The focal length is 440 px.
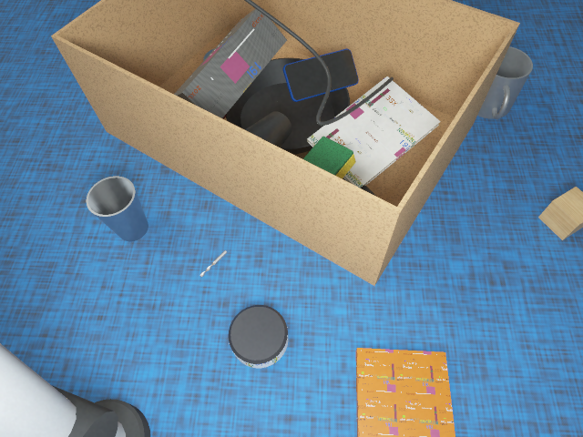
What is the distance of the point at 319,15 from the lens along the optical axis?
0.865m

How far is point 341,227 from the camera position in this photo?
2.000 feet

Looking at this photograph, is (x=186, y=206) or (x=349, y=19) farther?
(x=349, y=19)

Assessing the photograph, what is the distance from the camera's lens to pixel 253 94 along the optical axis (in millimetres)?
907

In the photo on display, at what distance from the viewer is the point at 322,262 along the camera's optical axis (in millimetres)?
716

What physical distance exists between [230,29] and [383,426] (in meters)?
0.879

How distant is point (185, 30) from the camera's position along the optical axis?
920 millimetres

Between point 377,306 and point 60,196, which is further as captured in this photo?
point 60,196

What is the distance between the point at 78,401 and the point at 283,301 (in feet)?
1.024

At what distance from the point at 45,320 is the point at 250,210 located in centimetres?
36.2

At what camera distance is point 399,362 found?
2.015 ft

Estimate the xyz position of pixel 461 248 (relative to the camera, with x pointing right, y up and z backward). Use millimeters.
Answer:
(277, -50, -720)

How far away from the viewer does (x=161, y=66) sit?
0.911 metres

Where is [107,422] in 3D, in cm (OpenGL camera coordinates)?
(-19.4, -21.6, -46.7)

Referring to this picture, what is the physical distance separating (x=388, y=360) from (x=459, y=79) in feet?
1.674

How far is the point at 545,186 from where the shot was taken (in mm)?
777

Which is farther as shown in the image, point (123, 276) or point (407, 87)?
point (407, 87)
